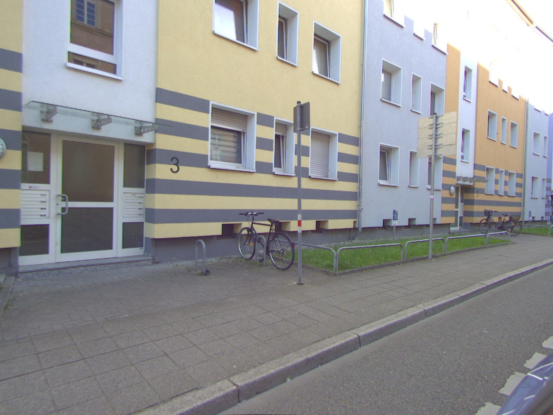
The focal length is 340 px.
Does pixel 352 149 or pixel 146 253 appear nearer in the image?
pixel 146 253

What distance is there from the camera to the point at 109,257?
6239 mm

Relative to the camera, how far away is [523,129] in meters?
21.0

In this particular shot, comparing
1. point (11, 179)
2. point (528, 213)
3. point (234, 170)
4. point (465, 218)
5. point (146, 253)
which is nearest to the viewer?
point (11, 179)

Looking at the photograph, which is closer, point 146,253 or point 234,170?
point 146,253

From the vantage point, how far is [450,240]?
11.5m

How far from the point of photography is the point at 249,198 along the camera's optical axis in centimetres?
803

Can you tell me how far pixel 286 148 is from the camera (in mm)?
9145

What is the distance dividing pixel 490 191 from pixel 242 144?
1603cm

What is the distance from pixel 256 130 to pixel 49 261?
193 inches

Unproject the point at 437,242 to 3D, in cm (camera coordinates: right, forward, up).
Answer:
(485, 1062, -102)

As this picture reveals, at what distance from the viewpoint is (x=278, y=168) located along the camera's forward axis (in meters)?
9.07

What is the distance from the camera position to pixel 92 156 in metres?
7.51

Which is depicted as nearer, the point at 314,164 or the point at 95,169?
the point at 95,169

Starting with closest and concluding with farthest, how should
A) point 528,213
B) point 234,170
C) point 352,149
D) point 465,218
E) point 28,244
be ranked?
point 28,244
point 234,170
point 352,149
point 465,218
point 528,213

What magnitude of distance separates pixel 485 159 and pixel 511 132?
12.9 ft

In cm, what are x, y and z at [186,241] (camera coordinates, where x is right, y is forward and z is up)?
(-189, 709, -69)

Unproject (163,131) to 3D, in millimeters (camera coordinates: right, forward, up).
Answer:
(-2160, 6449, 1391)

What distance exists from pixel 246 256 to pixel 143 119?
330cm

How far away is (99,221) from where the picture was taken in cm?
609

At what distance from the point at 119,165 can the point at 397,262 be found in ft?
20.3

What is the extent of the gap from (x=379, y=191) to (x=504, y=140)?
38.4ft

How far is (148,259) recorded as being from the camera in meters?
6.48
